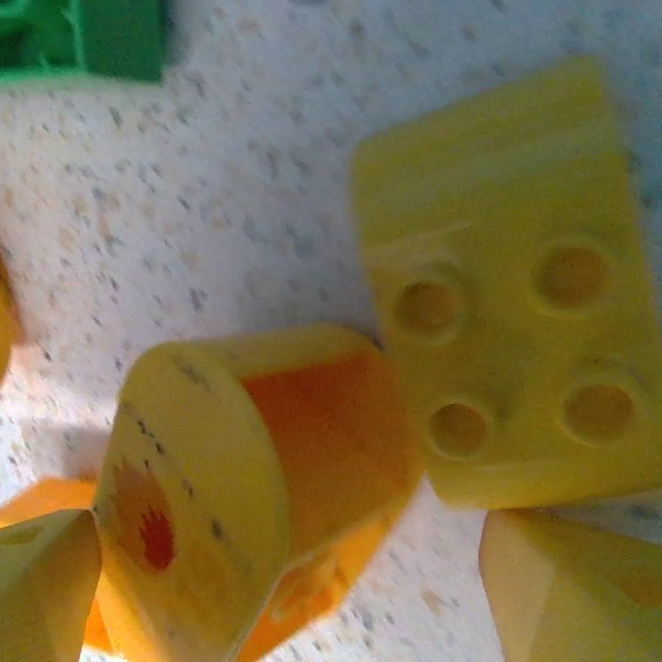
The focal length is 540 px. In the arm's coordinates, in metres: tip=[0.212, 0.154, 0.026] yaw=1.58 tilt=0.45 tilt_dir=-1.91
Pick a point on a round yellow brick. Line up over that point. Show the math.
Round yellow brick: pixel (253, 470)
Where the gripper would land: (288, 537)
Error right in the image ≈ 0.003 m
Error up in the image ≈ 0.025 m
Image right, in the arm's axes = (cos(yaw), sin(yaw)) = (cos(1.58), sin(1.58)) = (-0.009, 1.000)
Image up, in the arm's axes = (-sin(yaw), cos(yaw)) = (-1.000, -0.009)
Move = error right * image right + error up * image up = 0.003 * (-0.009, 1.000) + 0.025 * (-1.000, -0.009) = (-0.025, 0.003) m
Target = tip + move = (0.212, 0.154) + (-0.025, 0.003) = (0.187, 0.157) m
Distance to move = sqrt((-0.025)^2 + 0.003^2) = 0.025 m
Lined up already (within 0.02 m)? 0.025 >= 0.02, so no
